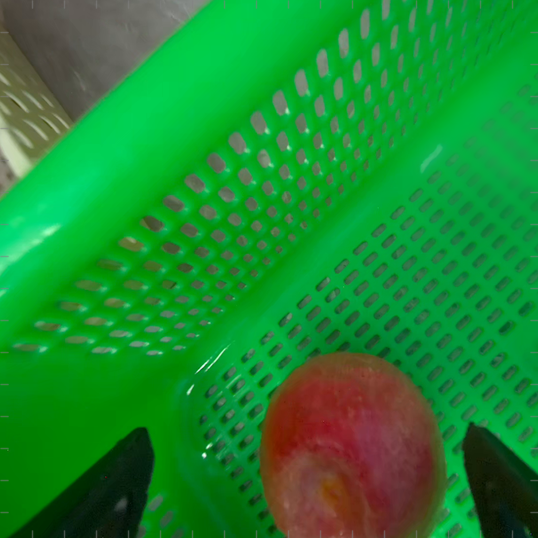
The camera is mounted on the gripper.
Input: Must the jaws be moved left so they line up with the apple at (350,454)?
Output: No.
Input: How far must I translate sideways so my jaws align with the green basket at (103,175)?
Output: Left by 48 mm.
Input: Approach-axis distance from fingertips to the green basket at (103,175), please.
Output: 12 mm.
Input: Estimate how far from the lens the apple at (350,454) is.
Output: 96 mm.
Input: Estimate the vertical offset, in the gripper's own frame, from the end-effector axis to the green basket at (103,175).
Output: Up by 70 mm.
